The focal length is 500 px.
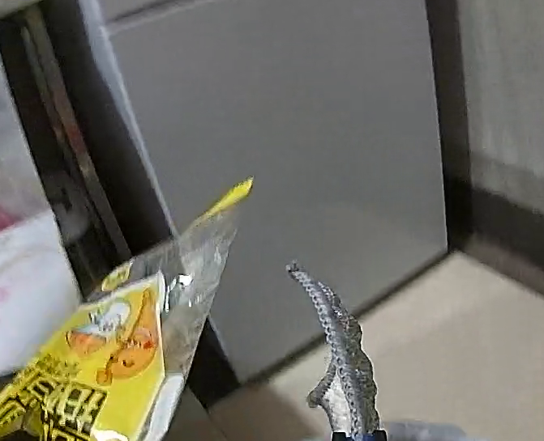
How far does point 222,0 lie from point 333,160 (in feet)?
0.976

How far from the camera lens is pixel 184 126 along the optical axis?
613 millimetres

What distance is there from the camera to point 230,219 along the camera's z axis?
0.216m

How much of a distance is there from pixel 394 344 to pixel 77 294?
2.078 ft

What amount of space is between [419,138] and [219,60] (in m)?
0.392

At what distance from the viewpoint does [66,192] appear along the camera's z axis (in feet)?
2.470

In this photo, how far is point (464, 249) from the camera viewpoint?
3.253 ft

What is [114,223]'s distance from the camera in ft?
2.534

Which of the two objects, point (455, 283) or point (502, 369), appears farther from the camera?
point (455, 283)

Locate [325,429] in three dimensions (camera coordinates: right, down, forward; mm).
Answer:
(77, 316, 709)

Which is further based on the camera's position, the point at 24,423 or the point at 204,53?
the point at 204,53

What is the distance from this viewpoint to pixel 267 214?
0.719 metres

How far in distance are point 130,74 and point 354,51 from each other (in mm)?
325

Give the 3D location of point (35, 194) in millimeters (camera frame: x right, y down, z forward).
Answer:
(-278, -42, 544)

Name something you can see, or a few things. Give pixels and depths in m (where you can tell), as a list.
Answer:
- grey cabinet (270, 57): 0.641 m
- grey-edged white cloth (341, 356)

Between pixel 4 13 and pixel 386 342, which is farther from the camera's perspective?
pixel 386 342

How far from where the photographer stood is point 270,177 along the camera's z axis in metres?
0.702

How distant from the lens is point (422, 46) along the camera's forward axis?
76.6cm
